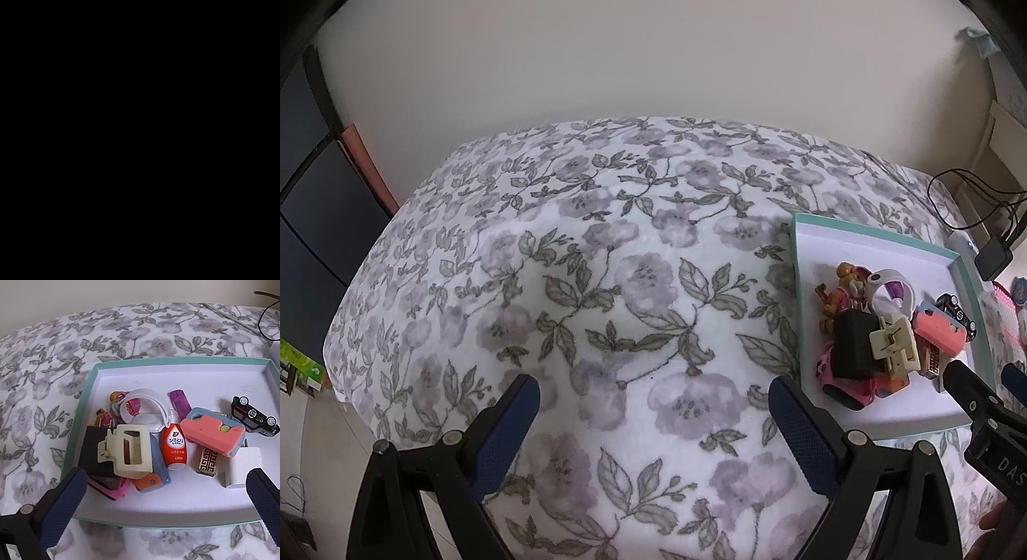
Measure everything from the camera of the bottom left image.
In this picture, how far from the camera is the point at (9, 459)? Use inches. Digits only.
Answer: 10.7
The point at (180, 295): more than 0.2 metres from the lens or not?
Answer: Yes
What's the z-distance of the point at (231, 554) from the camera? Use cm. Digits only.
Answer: 15.3
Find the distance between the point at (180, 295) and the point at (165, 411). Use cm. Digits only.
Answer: 41.1
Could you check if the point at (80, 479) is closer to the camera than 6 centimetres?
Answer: No
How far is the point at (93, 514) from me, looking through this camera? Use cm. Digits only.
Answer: 20.7
